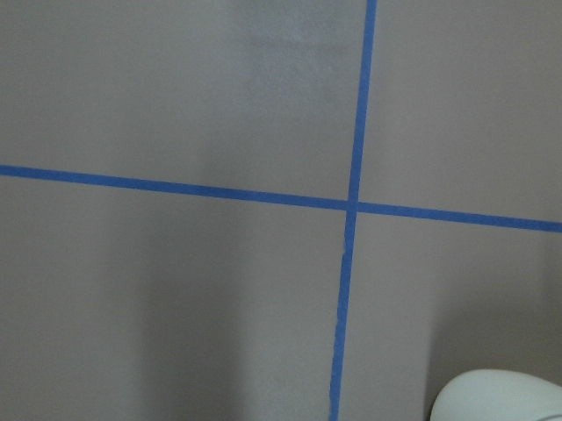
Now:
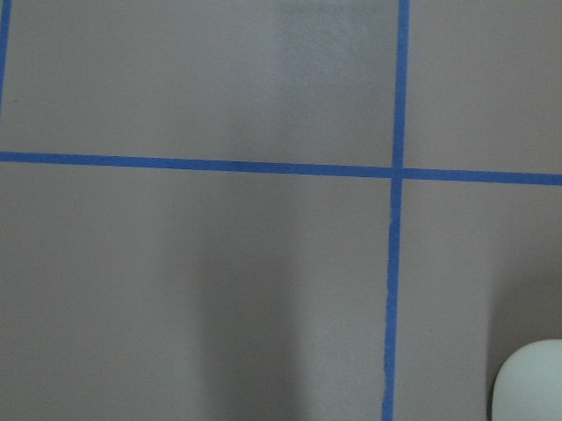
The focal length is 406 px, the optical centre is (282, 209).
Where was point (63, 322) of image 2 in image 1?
out of view
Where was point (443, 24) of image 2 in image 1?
[402, 70]
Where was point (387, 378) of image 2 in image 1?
[332, 404]
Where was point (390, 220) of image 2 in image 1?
[343, 251]
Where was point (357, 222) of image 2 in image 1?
[312, 251]
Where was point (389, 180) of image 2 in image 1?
[344, 212]
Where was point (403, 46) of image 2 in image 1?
[364, 88]
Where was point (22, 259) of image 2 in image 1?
out of view
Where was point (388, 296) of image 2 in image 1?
[337, 324]
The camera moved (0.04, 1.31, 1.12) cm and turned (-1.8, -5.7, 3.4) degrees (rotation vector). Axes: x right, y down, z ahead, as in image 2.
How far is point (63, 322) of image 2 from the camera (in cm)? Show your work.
Same point in image 1: out of view, so can't triangulate
Depth ≈ 39.7 cm
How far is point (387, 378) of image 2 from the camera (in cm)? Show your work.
Same point in image 1: (332, 404)
Lens distortion: small
Without the rotation = (332, 404) rotated by (1.8, 5.7, -3.4) degrees = (384, 387)
Disparity in y = 387 - 378 = 9 px, too small to triangulate
Depth ≈ 37.1 cm
